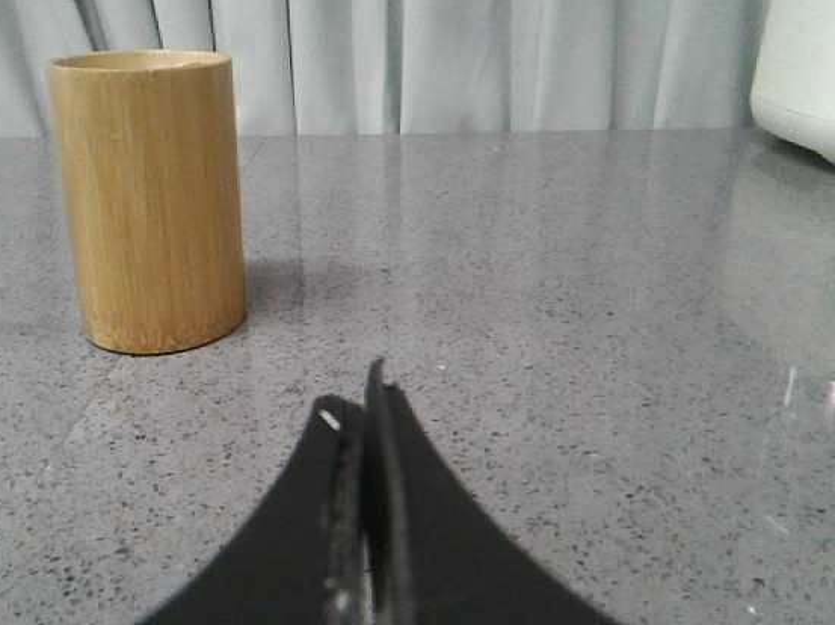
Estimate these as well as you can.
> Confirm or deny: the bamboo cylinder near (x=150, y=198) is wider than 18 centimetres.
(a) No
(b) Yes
(a) No
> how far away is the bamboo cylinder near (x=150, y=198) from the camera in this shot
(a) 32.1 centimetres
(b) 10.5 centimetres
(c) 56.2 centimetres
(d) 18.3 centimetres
(a) 32.1 centimetres
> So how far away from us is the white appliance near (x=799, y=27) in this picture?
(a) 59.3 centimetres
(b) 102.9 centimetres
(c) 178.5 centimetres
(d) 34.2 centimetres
(a) 59.3 centimetres
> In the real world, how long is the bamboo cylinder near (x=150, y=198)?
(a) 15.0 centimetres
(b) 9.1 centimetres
(a) 15.0 centimetres
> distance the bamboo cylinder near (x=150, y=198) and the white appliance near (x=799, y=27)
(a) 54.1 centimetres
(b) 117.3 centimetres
(a) 54.1 centimetres
